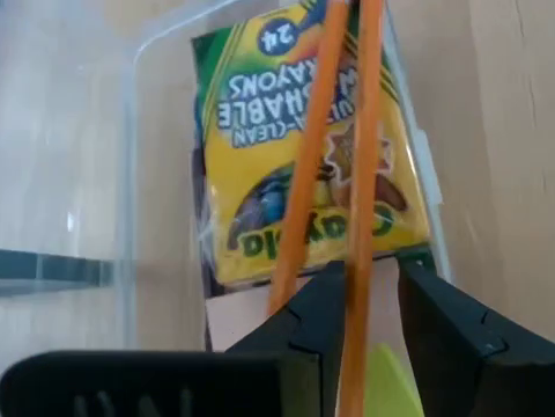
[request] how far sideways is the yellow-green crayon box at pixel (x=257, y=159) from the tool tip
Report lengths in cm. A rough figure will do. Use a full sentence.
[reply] The side offset from the fingertips to the yellow-green crayon box at pixel (x=257, y=159) works out to 4 cm to the left.
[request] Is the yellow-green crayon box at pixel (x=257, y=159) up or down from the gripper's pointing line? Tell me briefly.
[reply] It's up in the gripper's frame.
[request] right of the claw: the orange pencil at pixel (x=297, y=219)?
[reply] no
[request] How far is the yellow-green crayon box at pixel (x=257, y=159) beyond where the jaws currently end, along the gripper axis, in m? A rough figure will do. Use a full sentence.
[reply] The approach-axis offset between the TCP and the yellow-green crayon box at pixel (x=257, y=159) is 0.03 m.
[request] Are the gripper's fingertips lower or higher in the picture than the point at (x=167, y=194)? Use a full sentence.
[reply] The gripper's fingertips are lower in the picture.
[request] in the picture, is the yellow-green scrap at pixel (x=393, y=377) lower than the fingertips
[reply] Yes.
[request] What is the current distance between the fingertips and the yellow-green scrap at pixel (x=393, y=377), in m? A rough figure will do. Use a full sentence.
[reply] The distance from the fingertips to the yellow-green scrap at pixel (x=393, y=377) is 0.03 m.
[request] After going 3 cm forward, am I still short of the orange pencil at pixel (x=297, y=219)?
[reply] no
